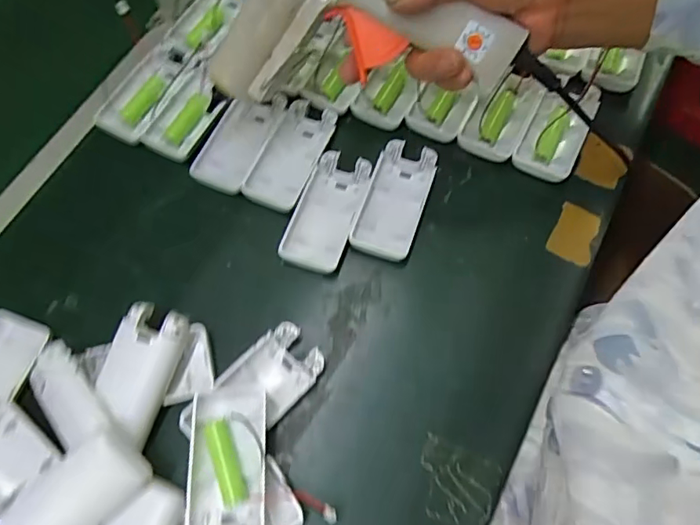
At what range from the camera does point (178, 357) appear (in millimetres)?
334

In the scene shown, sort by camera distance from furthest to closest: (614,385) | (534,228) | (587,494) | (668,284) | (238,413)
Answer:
(534,228) → (238,413) → (668,284) → (614,385) → (587,494)

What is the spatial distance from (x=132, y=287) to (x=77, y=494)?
0.476ft

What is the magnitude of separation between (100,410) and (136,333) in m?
0.05

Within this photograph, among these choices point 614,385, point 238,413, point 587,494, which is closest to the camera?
point 587,494

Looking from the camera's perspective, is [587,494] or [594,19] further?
[594,19]

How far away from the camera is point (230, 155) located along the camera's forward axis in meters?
0.40

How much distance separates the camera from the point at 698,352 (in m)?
0.23

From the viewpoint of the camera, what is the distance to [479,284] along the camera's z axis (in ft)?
1.22

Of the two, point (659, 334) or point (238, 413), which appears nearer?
point (659, 334)

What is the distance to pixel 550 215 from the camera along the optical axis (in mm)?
391

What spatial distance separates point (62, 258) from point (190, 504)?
0.21 m

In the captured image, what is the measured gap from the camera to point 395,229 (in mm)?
384

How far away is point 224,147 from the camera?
40.1 cm

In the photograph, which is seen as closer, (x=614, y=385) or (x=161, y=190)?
(x=614, y=385)

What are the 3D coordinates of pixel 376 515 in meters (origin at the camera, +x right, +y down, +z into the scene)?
(0.017, 0.158, 0.320)

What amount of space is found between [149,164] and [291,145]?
0.12 meters

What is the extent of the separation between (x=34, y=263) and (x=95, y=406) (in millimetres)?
138

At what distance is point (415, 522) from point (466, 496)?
36 millimetres

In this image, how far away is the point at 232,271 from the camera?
38.0 centimetres

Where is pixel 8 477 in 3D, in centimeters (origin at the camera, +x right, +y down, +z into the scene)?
(-21.0, 13.2, 31.5)

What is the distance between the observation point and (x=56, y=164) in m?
0.41

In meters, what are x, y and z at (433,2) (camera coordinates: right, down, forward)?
(0.049, -0.154, 0.303)
